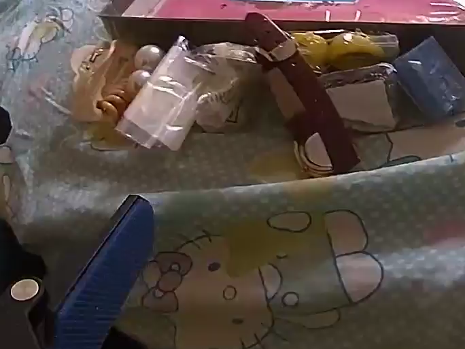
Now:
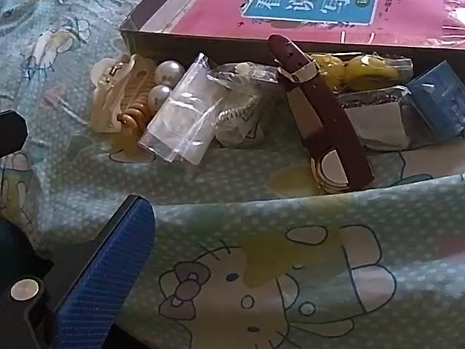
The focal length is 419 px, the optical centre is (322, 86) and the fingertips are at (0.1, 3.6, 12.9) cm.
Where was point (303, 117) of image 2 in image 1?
[284, 98]
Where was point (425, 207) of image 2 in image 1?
[413, 190]
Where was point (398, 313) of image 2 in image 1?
[386, 303]
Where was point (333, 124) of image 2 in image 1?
[314, 105]
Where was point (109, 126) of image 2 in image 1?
[91, 115]
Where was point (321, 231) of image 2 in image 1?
[304, 217]
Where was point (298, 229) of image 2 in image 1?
[280, 216]
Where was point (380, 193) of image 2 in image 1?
[364, 176]
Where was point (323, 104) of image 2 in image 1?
[303, 84]
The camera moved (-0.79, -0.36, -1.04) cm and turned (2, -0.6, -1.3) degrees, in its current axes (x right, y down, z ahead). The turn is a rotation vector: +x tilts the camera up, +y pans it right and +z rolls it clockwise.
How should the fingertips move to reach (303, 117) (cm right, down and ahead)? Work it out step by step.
In image 1: (284, 98)
Lens distortion: small
With the camera's turn undone = (284, 98) rotated by (-2, 0.6, 1.3) degrees = (288, 112)
Parallax in x = 288 − 303 = -15 px
Pixels from centre = 288 − 322 = -34 px
Depth = (focal length × move right − pixels from centre × move ahead) ÷ parallax = (419 × (-0.79) − (-34) × (-1.04)) ÷ (-15) = (-331.01 − 35.36) ÷ (-15) = -366.37 ÷ (-15) = 24.4 cm
Right of the camera = (x − centre x) × depth ÷ focal length = (303 − 322) × 24.4 ÷ 419 = -1.1 cm
Down from the camera = (y − centre y) × depth ÷ focal length = (117 − 86) × 24.4 ÷ 419 = 1.8 cm
Offset = (right, down, depth) − fingertips = (-1.1, 1.8, 24.4) − (0.1, 3.6, 12.9) = (-1.2, -1.8, 11.5) cm
Between the fingers? no
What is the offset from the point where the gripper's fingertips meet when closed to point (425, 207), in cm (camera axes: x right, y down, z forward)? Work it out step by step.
In image 1: (413, 190)
Lens distortion: small
With the camera's turn undone = (413, 190) rotated by (-2, 0.6, 1.3) degrees = (416, 208)
Parallax in x = 416 − 425 = -9 px, too small to triangulate
Depth by eye ≈ 20.3 cm
Right of the camera ≈ 5.2 cm
Down from the camera ≈ 6.2 cm
Offset = (right, down, depth) − fingertips = (5.2, 6.2, 20.3) − (0.1, 3.6, 12.9) = (5.1, 2.6, 7.4) cm
Between the fingers? no
